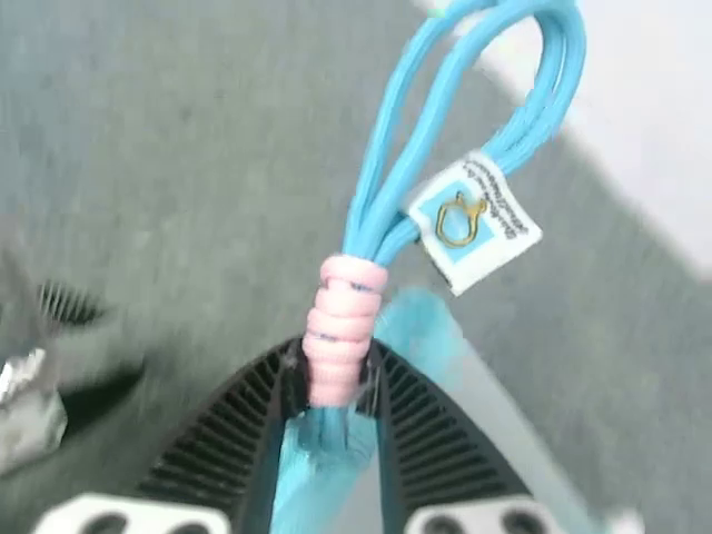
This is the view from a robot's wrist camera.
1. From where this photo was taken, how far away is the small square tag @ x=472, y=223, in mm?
124 mm
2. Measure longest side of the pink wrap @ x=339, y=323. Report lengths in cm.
3.8 cm
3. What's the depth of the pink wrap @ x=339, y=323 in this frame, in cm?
12.2 cm
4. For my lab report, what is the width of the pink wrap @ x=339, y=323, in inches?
0.7 in
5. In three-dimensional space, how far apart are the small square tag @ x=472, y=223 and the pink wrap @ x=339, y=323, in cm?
4.1 cm
